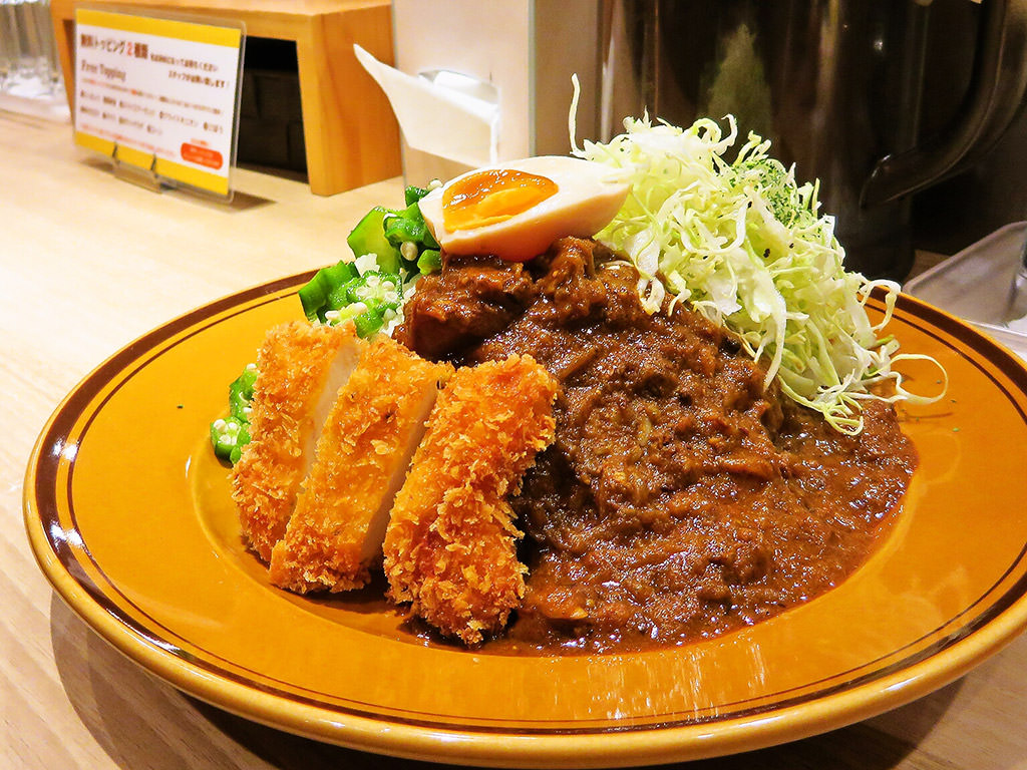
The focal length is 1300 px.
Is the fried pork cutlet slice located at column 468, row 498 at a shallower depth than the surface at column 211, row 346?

yes

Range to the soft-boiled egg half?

37.0cm

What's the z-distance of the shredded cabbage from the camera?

40.2cm

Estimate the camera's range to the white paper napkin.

58.8cm

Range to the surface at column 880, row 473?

37.4cm

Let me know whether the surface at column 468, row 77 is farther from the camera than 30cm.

yes

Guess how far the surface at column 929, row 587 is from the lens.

31.4cm

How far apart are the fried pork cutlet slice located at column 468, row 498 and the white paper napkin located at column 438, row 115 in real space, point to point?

30.0cm

